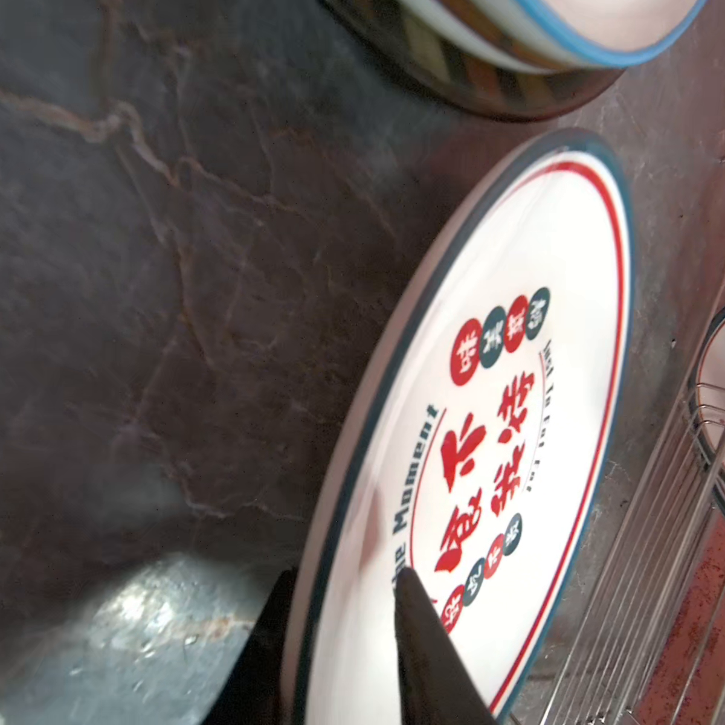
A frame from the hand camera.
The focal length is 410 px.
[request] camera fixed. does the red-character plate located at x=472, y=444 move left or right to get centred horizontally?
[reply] Left.
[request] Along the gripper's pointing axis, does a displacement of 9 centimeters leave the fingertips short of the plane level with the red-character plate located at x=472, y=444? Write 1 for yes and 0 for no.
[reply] 0
